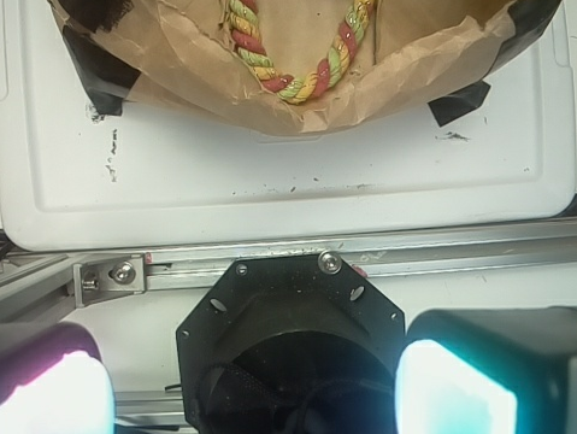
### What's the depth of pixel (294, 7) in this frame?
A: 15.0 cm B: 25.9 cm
B

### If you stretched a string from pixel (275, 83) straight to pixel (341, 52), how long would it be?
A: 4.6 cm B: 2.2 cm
A

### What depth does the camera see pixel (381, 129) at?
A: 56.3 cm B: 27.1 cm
B

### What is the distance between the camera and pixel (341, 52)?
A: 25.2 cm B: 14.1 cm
A

